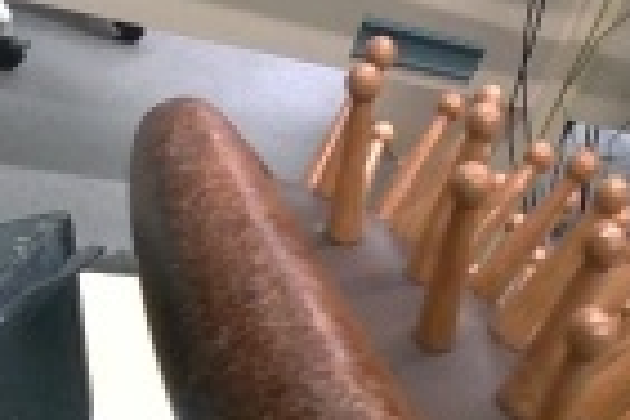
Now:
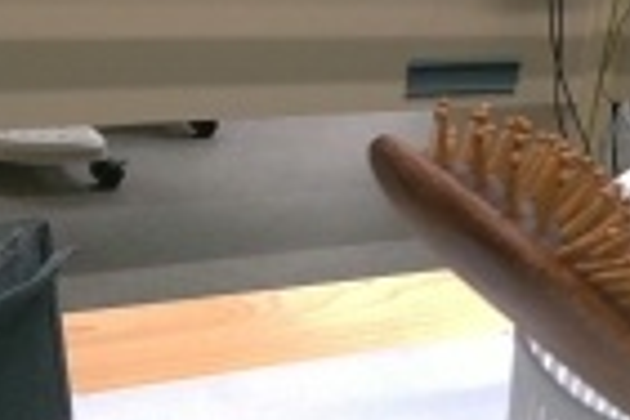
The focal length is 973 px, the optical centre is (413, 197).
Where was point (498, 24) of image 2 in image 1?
[471, 4]
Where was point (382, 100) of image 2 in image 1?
[325, 53]
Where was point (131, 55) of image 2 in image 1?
out of view
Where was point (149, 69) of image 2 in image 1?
out of view
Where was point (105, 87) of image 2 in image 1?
out of view
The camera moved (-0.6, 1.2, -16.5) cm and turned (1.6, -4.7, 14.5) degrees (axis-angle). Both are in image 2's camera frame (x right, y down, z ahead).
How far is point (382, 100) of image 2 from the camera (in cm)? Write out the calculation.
Same point in image 1: (325, 53)
Lens distortion: small
With the camera's turn undone = (325, 53) rotated by (-1.6, 4.7, -14.5) degrees = (375, 97)
Parallax in x = 375 - 382 = -7 px, too small to triangulate
Depth by eye: about 160.7 cm
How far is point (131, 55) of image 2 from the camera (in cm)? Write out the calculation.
Same point in image 1: out of view, so can't triangulate
Depth by eye: about 141.0 cm
